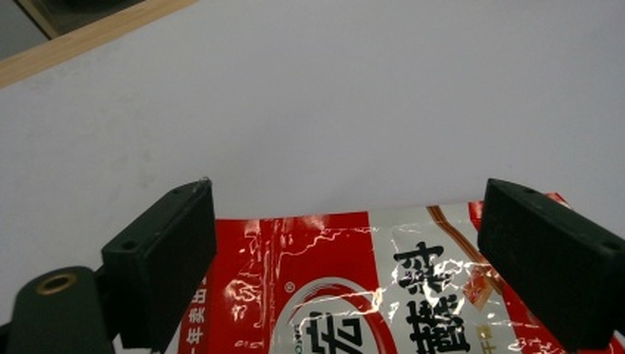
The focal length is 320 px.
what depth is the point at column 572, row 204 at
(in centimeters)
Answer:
19.5
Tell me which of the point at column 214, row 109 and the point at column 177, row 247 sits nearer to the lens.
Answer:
point at column 177, row 247
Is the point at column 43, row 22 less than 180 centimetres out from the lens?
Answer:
Yes.
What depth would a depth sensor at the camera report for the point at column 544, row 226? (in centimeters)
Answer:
7.3
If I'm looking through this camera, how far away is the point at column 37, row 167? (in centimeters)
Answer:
23.6
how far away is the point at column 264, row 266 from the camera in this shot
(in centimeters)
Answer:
17.7
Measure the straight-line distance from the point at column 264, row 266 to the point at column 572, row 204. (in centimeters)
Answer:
19.0
